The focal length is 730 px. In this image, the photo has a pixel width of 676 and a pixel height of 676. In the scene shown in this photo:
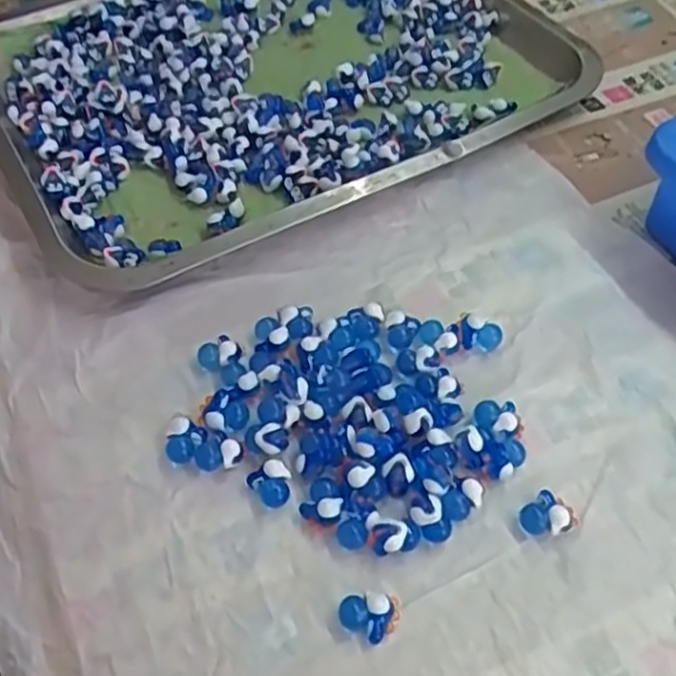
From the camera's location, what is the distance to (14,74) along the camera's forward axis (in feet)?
1.488

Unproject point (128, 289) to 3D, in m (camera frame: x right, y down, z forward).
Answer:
(-0.103, -0.024, 0.353)

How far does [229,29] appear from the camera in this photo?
0.479m

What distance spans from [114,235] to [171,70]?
14.4 cm

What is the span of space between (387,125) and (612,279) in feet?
0.506

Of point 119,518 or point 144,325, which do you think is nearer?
point 119,518

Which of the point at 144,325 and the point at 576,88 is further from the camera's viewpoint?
the point at 576,88

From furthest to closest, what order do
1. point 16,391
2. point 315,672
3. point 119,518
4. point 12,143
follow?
point 12,143, point 16,391, point 119,518, point 315,672

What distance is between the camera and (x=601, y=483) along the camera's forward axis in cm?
31.2

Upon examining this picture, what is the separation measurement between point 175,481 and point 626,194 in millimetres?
289

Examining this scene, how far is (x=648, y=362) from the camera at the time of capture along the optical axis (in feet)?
1.140

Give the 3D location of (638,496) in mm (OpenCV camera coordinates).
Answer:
(124, 65, 309)

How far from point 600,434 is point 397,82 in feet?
0.830

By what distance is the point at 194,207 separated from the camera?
394 millimetres

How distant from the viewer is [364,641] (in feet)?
0.893

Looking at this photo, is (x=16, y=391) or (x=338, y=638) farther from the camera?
(x=16, y=391)

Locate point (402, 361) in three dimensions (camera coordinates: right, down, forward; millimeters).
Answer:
(30, 11, 338)

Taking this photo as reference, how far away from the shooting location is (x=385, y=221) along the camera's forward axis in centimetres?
39.5

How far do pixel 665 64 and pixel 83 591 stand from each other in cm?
46.7

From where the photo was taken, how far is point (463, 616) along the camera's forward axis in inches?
11.04

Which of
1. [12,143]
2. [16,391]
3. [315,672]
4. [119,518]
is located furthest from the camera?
[12,143]

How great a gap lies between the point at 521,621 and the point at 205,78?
356mm

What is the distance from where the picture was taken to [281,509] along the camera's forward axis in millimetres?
302
